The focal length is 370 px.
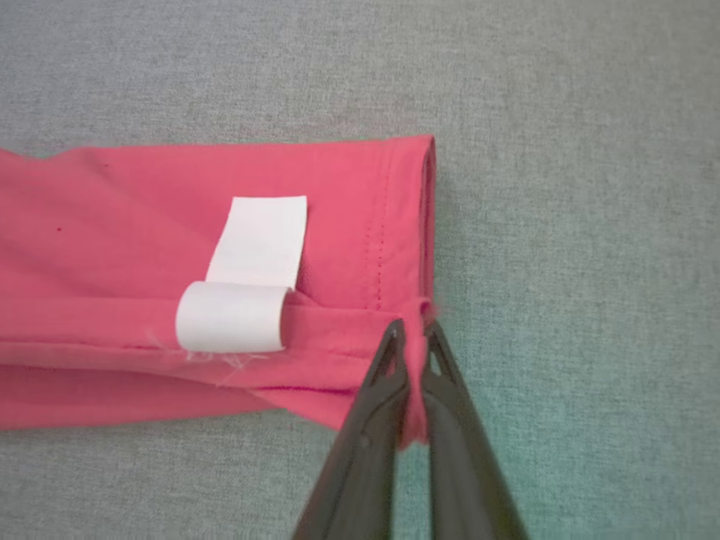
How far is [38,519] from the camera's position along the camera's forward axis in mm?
144

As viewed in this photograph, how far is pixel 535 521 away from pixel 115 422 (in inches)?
6.11

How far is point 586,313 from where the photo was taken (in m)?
0.13

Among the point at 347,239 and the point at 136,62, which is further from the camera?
the point at 136,62

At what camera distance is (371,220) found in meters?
0.13

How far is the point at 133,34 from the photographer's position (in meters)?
0.20

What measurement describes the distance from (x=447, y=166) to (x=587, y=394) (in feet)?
0.34

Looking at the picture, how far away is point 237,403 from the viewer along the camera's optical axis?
0.13 metres

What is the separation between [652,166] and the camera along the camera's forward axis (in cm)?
14.0

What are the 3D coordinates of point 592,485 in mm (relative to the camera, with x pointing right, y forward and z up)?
(80, 113, -75)

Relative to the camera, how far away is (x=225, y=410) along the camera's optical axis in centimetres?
13.5

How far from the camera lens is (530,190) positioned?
144mm

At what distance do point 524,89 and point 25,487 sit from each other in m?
0.26

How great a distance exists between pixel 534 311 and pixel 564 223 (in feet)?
0.12

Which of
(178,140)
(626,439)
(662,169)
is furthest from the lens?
(178,140)

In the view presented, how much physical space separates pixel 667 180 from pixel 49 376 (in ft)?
0.82

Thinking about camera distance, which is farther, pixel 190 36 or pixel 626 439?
pixel 190 36

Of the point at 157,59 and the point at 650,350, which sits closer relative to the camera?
the point at 650,350

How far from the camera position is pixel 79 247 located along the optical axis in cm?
14.8

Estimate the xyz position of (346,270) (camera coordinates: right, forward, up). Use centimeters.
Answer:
(-0.4, 12.7, 0.0)

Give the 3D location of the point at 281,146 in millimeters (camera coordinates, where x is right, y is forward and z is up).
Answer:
(-30, 151, 47)

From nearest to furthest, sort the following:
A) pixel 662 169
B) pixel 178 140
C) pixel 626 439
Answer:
pixel 626 439 < pixel 662 169 < pixel 178 140

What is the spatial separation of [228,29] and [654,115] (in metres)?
0.20
